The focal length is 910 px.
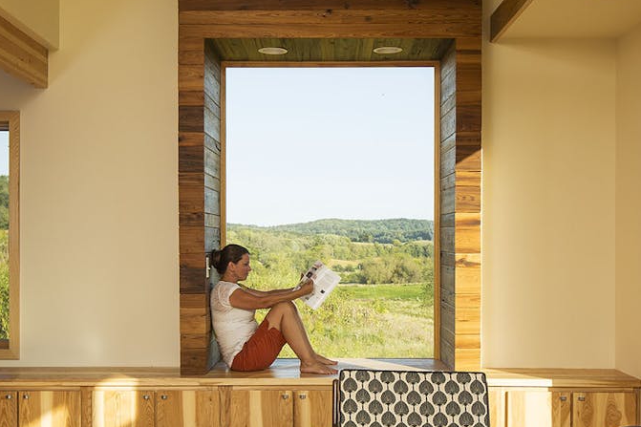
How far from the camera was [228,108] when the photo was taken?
670 cm

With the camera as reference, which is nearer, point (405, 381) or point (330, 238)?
point (405, 381)

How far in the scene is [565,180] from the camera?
20.6 feet

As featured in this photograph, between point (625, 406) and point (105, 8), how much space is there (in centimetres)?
435

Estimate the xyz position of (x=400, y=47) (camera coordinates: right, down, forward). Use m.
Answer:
(0.55, -1.12, 6.31)

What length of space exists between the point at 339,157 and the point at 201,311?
5.28 ft

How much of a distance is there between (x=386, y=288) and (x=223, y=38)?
211 centimetres

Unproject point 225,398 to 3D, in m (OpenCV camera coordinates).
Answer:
(-0.60, 1.18, 5.69)

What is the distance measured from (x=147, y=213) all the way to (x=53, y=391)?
137 centimetres

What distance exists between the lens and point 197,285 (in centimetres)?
587

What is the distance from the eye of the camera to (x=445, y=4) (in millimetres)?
6005

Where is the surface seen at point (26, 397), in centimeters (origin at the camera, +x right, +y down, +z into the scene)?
(-187, 117, 566)

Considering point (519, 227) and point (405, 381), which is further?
point (519, 227)

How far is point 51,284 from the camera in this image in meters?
6.27

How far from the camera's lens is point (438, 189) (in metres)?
6.61

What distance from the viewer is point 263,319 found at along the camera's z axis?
6.32 metres

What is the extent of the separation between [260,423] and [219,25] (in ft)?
8.45

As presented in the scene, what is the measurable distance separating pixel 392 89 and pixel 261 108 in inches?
37.9

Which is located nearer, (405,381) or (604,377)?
(405,381)

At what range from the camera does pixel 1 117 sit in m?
6.36

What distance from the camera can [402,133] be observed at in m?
6.67
